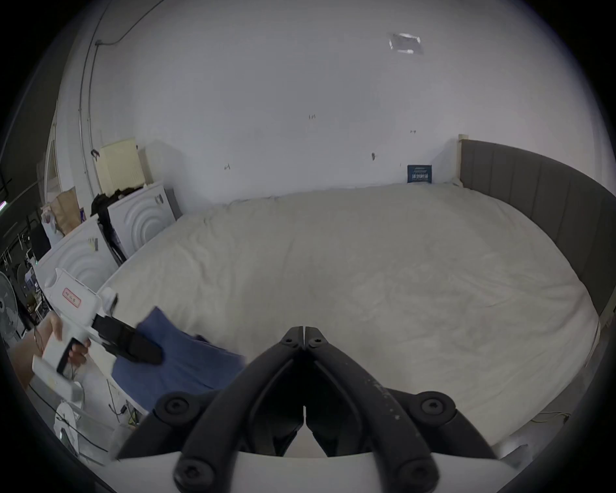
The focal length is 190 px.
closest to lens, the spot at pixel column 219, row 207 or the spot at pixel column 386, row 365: the spot at pixel column 386, row 365
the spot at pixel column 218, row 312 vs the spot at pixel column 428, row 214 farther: the spot at pixel column 428, row 214
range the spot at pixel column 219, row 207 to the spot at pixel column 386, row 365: 124 cm
